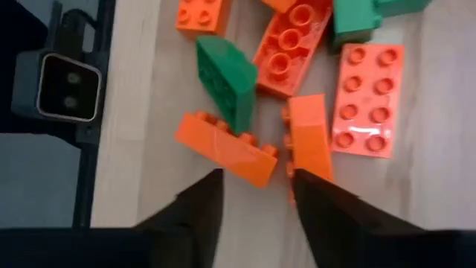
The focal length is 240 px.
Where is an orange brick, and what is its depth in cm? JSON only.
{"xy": [293, 33], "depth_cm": 14.7}
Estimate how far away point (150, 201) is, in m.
0.188
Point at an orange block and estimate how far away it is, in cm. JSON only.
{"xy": [370, 60], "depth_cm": 13.7}
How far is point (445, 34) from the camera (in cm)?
14.0
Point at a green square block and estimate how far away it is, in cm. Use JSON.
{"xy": [227, 71], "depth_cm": 12.5}
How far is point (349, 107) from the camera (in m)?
0.141
